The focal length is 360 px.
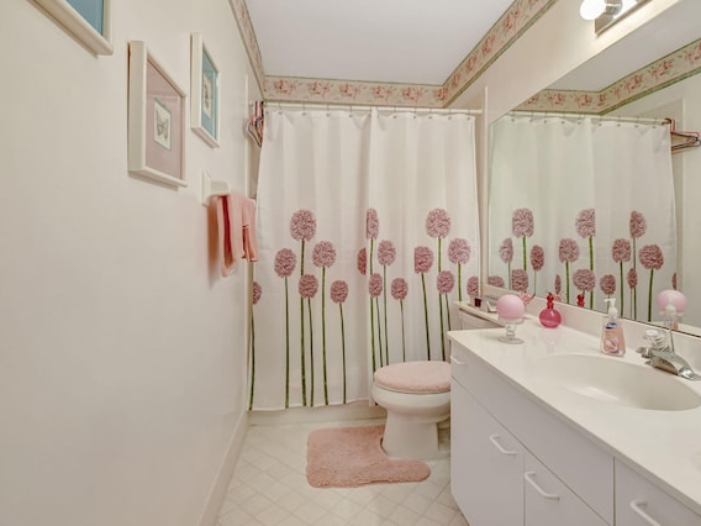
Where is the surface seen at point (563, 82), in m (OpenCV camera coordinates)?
(0.97, -0.82, 1.59)

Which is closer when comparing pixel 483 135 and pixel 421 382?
pixel 421 382

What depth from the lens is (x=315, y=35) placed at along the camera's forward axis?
2194 millimetres

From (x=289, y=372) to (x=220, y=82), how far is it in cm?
164

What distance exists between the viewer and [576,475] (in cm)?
78

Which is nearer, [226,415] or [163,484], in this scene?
[163,484]

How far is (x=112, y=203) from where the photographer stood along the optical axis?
2.36 feet

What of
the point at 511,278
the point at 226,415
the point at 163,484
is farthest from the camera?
the point at 511,278

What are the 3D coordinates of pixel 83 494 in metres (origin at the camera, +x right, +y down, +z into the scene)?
(-0.47, 0.41, 0.64)

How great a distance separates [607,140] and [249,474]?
88.0 inches

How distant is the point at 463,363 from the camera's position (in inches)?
53.6

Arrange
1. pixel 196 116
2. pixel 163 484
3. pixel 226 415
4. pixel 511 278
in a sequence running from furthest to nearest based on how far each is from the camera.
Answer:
pixel 511 278, pixel 226 415, pixel 196 116, pixel 163 484

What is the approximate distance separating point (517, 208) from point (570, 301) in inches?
24.3

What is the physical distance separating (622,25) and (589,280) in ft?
3.21

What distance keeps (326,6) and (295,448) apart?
8.06 feet

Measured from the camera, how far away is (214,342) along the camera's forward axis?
59.6 inches

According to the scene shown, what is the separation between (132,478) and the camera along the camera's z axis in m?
0.81

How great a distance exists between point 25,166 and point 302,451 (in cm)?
194

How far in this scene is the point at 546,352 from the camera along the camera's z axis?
1228 mm

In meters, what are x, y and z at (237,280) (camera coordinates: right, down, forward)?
(-0.61, 0.10, 1.94)

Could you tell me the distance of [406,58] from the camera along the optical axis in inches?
97.2

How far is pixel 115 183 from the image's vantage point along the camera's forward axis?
73cm

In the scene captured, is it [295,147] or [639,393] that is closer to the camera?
[639,393]
